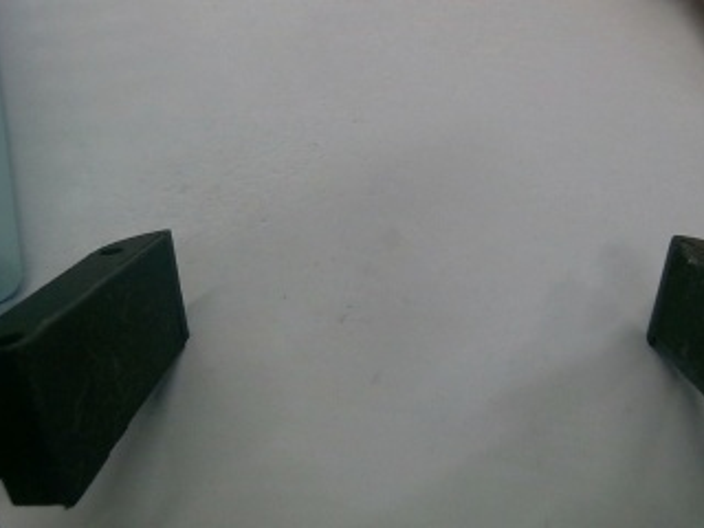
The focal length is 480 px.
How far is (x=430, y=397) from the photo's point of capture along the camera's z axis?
90mm

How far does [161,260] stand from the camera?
0.082m

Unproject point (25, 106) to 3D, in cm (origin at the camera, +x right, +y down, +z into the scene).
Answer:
(-9.0, -4.3, 13.8)

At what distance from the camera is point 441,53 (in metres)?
0.145

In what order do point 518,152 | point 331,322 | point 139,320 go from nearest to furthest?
point 139,320
point 331,322
point 518,152

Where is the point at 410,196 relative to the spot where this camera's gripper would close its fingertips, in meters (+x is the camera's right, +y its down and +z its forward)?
(-0.004, -0.018, 0.005)

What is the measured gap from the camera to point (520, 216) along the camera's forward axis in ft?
0.366

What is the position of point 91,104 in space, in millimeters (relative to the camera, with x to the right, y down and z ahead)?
(-72, -44, 137)

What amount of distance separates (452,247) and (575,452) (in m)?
0.048

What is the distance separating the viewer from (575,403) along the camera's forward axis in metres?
0.088

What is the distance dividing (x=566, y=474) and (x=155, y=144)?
0.122 metres

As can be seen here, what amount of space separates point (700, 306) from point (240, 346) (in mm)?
82

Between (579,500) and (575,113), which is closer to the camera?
(579,500)

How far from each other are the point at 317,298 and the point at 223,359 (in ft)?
0.074

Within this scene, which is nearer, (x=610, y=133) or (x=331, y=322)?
(x=331, y=322)

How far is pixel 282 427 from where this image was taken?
0.089 m

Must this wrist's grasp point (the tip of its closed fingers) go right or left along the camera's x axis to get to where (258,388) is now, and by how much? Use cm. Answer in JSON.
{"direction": "left", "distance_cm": 3.6}

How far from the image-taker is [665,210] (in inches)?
4.38

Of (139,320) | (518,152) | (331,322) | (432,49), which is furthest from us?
(432,49)

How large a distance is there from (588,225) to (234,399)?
8.8 cm

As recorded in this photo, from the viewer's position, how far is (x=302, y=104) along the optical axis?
0.440ft

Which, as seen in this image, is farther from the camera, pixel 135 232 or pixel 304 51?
pixel 304 51

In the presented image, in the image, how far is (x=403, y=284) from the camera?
0.338 feet

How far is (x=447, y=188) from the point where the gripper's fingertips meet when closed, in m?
0.022

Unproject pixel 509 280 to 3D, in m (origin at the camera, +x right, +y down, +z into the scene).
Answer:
(0.035, 0.004, 0.103)

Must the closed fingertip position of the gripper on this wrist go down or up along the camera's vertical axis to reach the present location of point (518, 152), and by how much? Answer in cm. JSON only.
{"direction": "up", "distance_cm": 3.1}

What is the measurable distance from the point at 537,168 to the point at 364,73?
0.191ft
